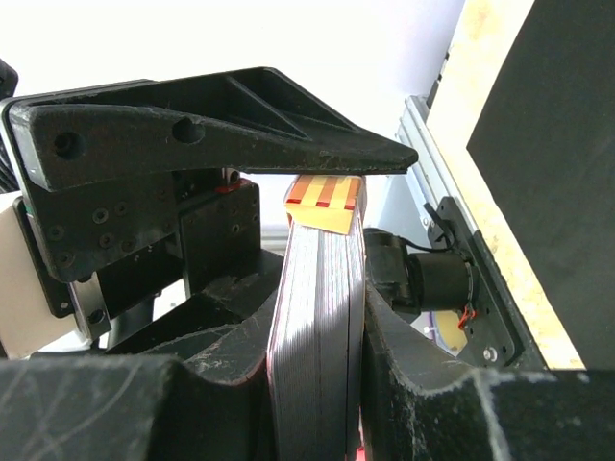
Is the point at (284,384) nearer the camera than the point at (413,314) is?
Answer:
Yes.
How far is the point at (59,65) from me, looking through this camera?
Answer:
The depth is 20.9 inches.
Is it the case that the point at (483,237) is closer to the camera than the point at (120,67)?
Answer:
Yes.
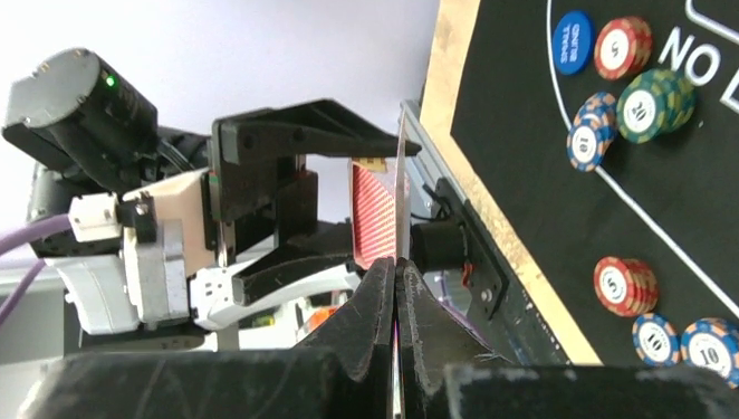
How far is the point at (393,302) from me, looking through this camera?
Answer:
The depth is 4.1 inches.
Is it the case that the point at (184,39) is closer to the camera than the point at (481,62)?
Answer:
No.
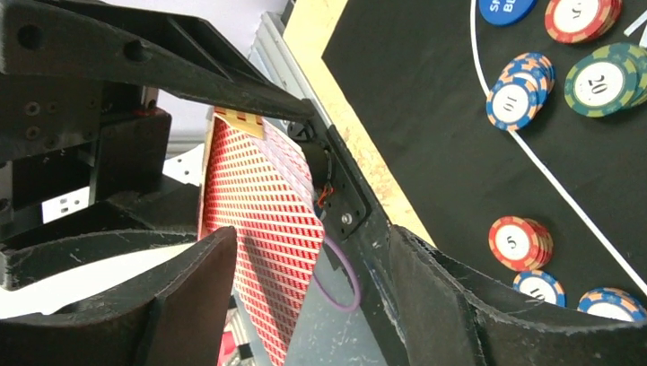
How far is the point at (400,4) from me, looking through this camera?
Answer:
The depth is 15.8 inches.
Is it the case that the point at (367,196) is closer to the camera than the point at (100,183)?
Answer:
No.
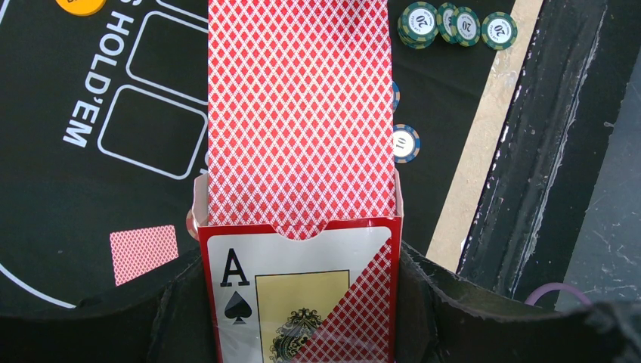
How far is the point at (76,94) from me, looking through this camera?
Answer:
The depth is 12.4 inches.
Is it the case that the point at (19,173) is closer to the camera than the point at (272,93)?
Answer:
No.
